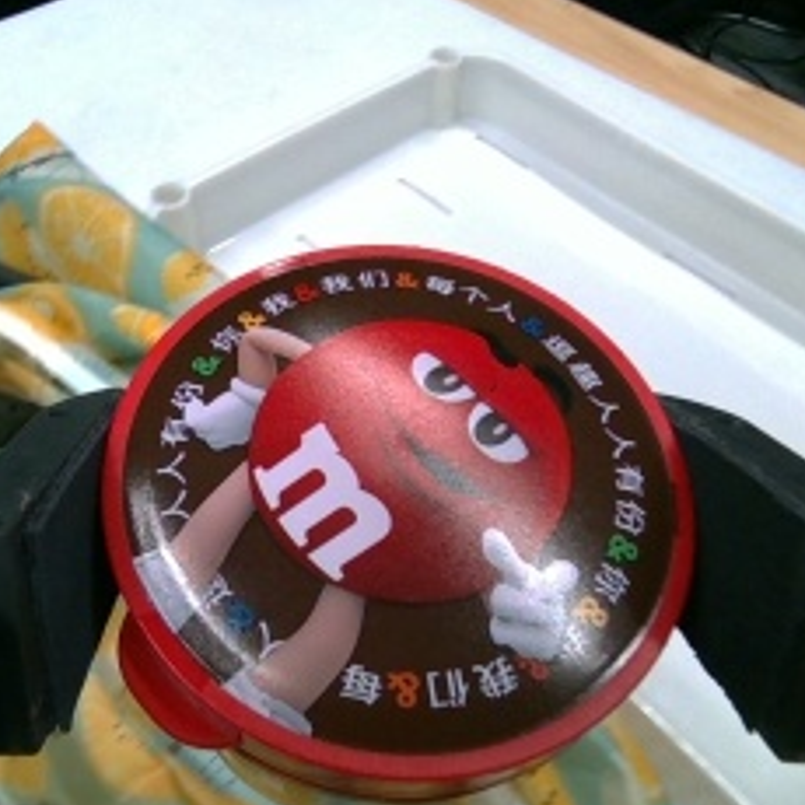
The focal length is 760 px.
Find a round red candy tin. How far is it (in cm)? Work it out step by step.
Position in the image: (397, 519)
Endpoints: (106, 523), (691, 523)
Size in pixels = 691 - 106 = 585 px
Physical size ≈ 6.5 cm
Depth = focal length · physical size / size in pixels = 760 · 6.5 / 585 = 8.4 cm
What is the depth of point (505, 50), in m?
0.447
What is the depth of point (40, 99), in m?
0.425
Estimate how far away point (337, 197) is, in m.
0.366
